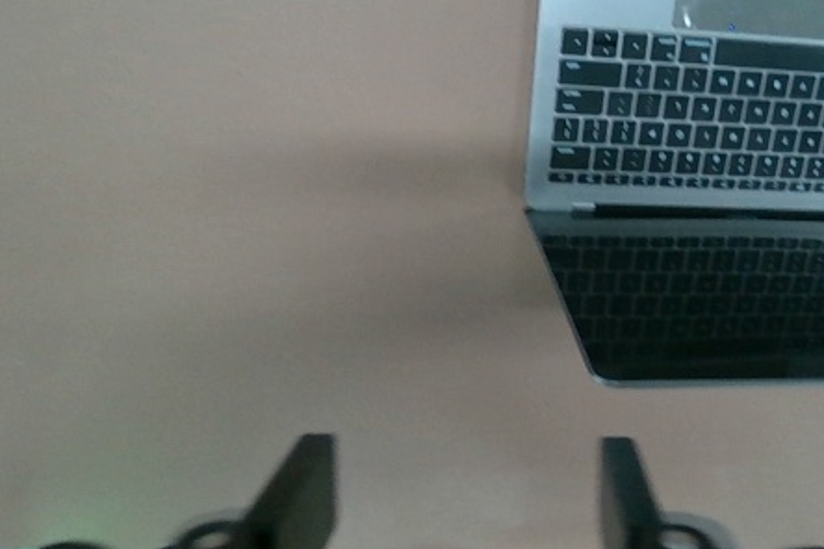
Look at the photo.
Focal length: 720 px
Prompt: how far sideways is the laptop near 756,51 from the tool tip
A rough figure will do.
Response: For the laptop near 756,51: 17cm right.

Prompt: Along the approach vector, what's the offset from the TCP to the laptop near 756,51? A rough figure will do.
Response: 31cm more.

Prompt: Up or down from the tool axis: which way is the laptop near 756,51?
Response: It's up.

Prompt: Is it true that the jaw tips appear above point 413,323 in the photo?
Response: No.

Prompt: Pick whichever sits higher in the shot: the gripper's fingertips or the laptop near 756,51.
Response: In the shot, the laptop near 756,51 appears higher than the gripper's fingertips.

